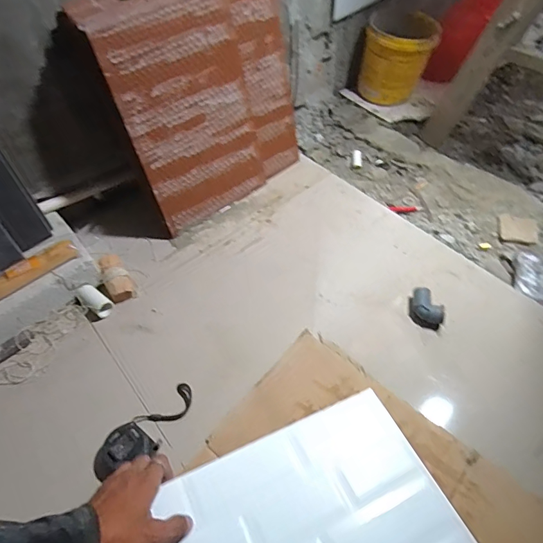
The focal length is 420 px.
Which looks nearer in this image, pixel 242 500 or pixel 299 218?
pixel 242 500

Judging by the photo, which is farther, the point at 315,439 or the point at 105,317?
the point at 105,317

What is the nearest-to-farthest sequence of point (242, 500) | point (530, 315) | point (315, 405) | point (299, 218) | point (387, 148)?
point (242, 500)
point (315, 405)
point (530, 315)
point (299, 218)
point (387, 148)

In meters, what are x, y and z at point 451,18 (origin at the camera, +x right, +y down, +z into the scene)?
(0.492, -0.695, 1.158)

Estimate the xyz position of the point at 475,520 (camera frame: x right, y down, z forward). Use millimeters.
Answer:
(248, 304, 532)

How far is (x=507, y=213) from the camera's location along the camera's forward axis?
90.2 cm

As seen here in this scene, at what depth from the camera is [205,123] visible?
803 millimetres

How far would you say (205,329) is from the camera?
748 mm

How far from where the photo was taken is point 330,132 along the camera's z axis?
3.817 ft

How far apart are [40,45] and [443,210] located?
33.59 inches

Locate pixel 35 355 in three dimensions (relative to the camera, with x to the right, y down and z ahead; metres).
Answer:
(-0.407, 0.143, 0.707)

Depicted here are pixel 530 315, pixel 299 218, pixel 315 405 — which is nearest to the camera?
pixel 315 405

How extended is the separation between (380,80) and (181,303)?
0.855m

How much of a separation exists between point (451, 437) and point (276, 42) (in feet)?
2.492

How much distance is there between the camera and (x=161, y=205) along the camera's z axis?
82.1 cm

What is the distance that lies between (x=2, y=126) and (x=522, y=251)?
963mm

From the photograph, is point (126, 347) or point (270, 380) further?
point (126, 347)

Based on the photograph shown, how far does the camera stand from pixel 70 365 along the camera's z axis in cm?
72.0

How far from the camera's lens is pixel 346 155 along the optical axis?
3.600ft

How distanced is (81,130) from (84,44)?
0.489 feet

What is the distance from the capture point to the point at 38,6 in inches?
25.49

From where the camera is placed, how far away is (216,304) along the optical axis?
2.525 ft

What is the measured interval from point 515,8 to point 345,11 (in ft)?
1.336
